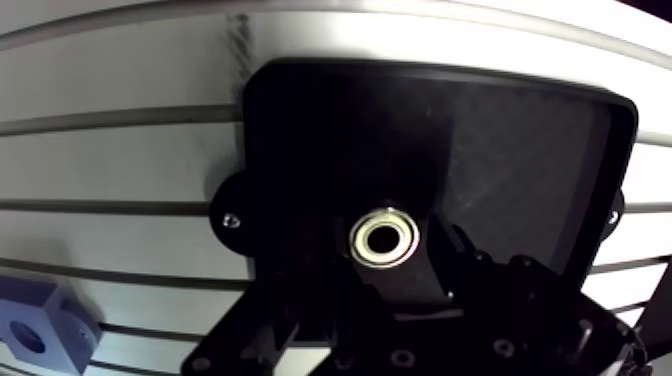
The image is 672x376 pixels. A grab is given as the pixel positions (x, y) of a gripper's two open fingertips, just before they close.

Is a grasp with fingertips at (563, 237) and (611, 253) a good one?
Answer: Yes

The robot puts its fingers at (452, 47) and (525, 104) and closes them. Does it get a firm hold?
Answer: No

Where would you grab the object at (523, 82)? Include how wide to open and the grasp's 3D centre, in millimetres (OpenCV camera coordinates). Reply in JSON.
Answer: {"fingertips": [[483, 106], [496, 46]], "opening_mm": 28, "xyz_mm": [76, -52, 155]}

